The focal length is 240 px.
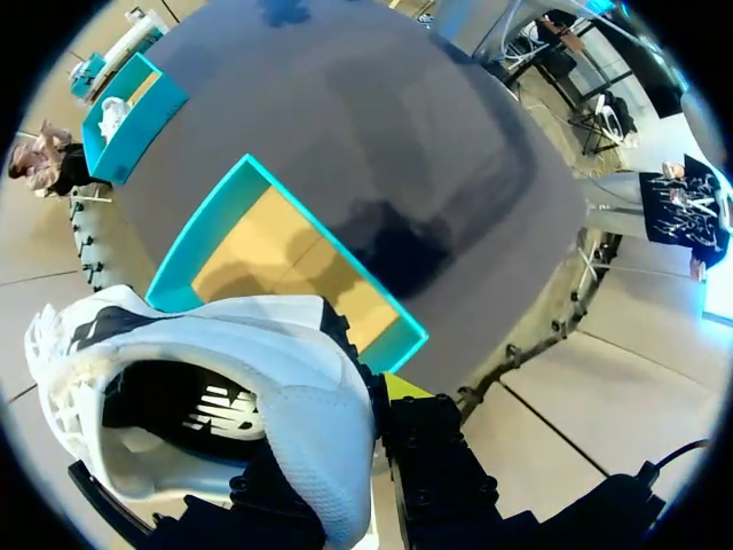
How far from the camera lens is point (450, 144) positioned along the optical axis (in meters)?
0.439

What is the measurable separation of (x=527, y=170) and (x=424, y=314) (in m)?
0.447

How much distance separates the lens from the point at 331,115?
41.4 cm

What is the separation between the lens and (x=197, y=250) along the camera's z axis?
1.171 ft

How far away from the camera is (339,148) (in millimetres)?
424

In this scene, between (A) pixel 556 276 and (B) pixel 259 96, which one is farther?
(A) pixel 556 276

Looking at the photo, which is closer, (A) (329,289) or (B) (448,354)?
(A) (329,289)

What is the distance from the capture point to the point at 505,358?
133.6cm

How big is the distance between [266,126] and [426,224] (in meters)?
0.394

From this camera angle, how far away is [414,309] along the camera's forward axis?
18.47 inches

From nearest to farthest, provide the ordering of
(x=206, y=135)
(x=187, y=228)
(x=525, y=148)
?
1. (x=187, y=228)
2. (x=206, y=135)
3. (x=525, y=148)

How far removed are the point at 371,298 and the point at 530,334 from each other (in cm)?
146.1

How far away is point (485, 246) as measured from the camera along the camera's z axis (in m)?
0.469

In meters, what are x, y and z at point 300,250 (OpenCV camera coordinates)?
(-0.118, -0.056, 0.433)

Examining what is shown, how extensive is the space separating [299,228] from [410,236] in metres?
0.210

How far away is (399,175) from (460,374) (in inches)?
17.71

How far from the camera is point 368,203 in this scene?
0.441 m

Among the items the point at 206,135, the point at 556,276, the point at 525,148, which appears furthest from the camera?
the point at 556,276

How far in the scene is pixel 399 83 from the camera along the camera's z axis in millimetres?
413

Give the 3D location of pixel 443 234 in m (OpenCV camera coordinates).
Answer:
(0.157, -0.092, 0.458)

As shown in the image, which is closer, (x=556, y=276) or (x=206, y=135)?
(x=206, y=135)

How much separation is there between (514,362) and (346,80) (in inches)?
63.60

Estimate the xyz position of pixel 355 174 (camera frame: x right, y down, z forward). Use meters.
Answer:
(-0.018, -0.202, 0.433)
